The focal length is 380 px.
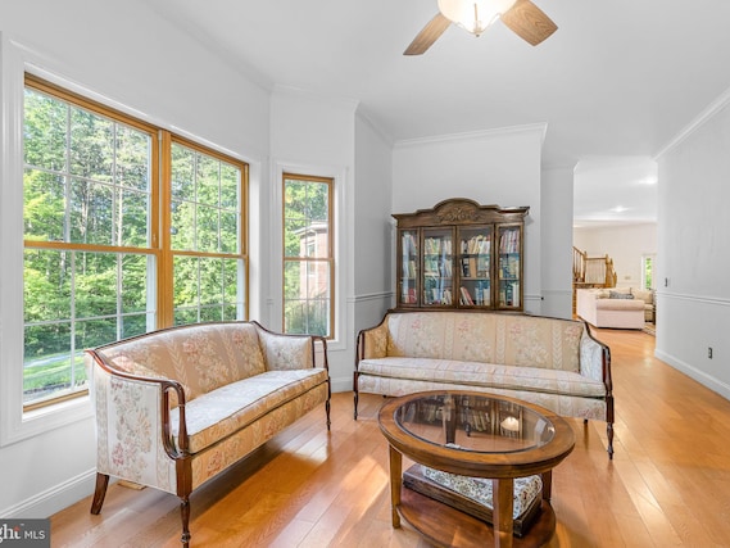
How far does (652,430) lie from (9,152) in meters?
4.25

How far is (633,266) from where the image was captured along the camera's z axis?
37.3ft

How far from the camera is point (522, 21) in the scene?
6.30ft

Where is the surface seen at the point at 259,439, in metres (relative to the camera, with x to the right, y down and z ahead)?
(-0.57, 0.90, 2.11)

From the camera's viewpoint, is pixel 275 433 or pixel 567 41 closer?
pixel 275 433

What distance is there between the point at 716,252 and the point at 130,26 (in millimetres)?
5177

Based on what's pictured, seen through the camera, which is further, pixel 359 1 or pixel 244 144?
pixel 244 144

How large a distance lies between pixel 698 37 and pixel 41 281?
4316 millimetres

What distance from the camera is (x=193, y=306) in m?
2.89

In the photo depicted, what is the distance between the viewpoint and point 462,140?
14.9ft

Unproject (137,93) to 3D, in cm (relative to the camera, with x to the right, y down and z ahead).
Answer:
(-137, -109, 235)

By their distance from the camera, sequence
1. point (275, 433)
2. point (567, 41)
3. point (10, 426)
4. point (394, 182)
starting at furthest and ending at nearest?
point (394, 182) > point (567, 41) > point (275, 433) > point (10, 426)

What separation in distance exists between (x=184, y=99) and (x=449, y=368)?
8.94ft

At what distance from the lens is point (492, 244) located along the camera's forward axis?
13.4 feet

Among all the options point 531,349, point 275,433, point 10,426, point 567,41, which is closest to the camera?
point 10,426

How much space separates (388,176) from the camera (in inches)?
187

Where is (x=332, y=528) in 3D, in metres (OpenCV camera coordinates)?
(-0.15, 1.16, 1.77)

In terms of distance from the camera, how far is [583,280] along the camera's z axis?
11.8 metres

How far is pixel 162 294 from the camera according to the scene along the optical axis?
8.61ft

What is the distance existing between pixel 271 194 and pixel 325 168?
1.95 ft

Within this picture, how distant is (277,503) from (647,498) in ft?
6.26

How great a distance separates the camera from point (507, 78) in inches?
127
